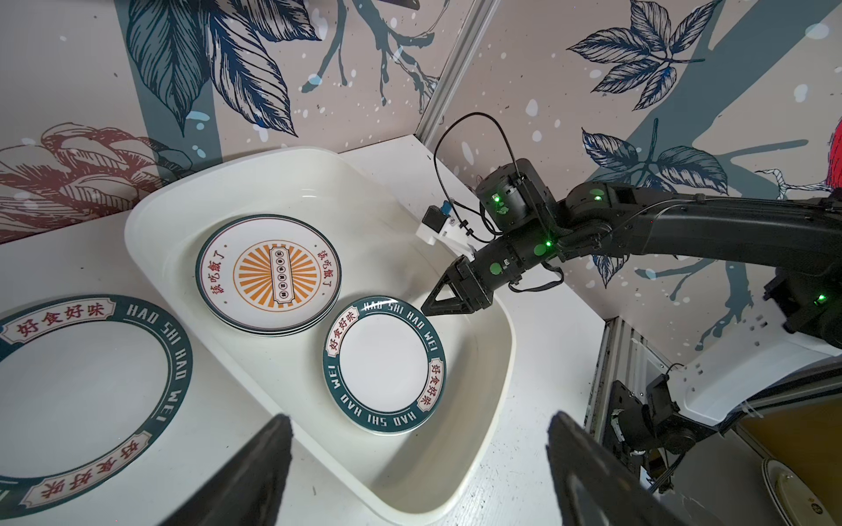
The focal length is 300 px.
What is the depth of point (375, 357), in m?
0.425
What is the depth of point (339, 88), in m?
0.569
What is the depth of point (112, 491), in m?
0.261
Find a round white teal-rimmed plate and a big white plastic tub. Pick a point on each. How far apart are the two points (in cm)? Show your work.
Round white teal-rimmed plate: pixel (94, 355), depth ≈ 30.2 cm
Big white plastic tub: pixel (408, 474), depth ≈ 36.4 cm
Difference across the image ≈ 35.4 cm
Depth difference = 36.4 − 30.2 = 6.2 cm
Distance = √(difference across the image² + depth difference²) = √(35.4² + 6.2²) = 35.9 cm
